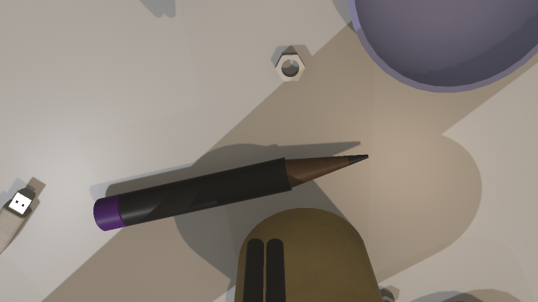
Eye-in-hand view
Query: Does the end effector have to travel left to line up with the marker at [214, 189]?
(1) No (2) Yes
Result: 2
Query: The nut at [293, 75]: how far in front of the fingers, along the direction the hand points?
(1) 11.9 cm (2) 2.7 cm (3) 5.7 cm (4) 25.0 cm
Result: 1
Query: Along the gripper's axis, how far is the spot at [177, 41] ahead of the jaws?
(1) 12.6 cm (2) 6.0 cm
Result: 1
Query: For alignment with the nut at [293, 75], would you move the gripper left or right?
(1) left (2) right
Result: 2
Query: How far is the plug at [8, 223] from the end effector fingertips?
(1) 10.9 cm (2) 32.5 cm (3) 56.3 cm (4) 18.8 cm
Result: 4
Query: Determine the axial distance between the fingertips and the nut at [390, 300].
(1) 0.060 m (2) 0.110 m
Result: 2
